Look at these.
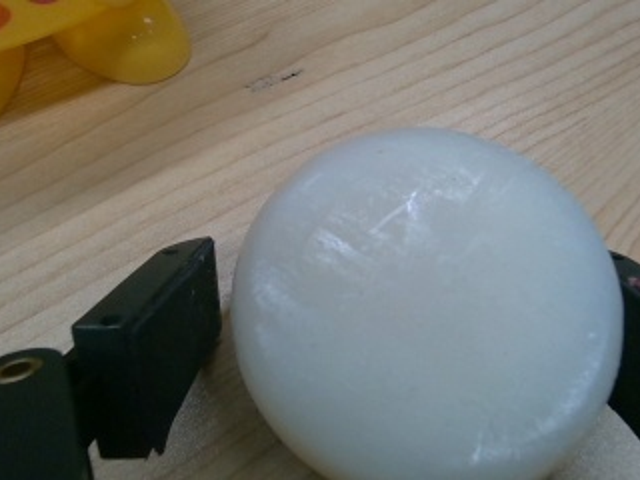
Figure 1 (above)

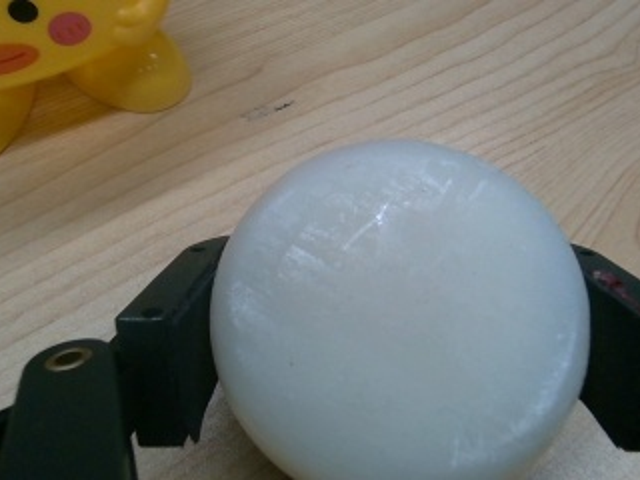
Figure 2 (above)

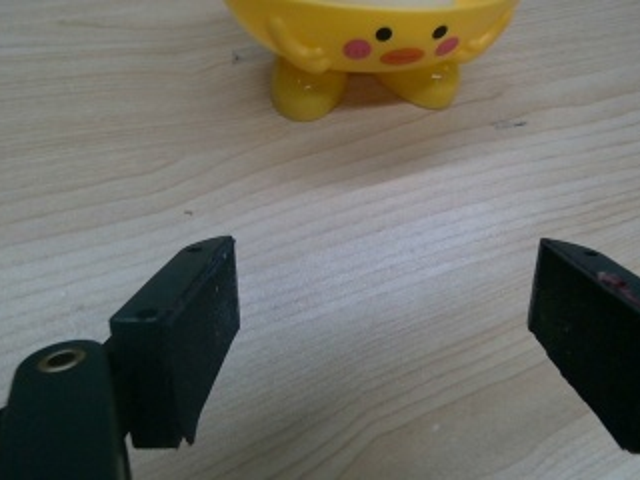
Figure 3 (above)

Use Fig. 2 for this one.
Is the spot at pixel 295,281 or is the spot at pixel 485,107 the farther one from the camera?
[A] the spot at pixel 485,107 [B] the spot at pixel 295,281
A

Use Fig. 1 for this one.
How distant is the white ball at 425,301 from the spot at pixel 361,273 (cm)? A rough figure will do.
1 cm

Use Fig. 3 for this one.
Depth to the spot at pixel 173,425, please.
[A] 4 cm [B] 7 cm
B

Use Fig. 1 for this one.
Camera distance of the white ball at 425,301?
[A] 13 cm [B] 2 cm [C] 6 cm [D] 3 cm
C

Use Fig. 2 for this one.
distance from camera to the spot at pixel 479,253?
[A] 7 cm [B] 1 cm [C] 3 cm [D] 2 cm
A

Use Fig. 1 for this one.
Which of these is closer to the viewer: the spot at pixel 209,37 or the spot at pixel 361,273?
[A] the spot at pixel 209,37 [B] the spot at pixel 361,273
B

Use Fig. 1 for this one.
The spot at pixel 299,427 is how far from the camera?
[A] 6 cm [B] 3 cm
A

